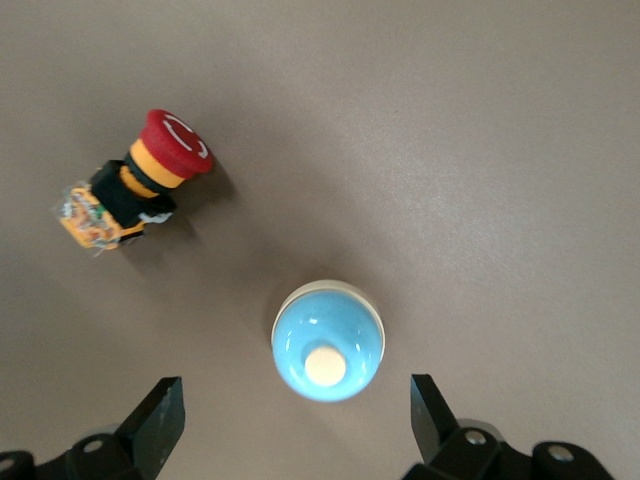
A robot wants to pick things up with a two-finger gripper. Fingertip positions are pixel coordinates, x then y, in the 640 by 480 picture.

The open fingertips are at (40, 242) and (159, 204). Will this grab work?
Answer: No

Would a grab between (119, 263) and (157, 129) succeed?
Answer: No

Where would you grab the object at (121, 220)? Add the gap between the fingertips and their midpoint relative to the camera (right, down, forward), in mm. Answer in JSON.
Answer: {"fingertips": [[109, 144], [185, 232]], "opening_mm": 62, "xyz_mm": [-94, -29, 208]}

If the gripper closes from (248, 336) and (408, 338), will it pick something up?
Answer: Yes

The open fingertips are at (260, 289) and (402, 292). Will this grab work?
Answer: No

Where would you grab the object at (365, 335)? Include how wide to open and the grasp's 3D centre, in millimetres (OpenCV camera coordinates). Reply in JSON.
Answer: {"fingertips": [[256, 327], [400, 342]], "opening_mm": 79, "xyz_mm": [3, 51, 211]}

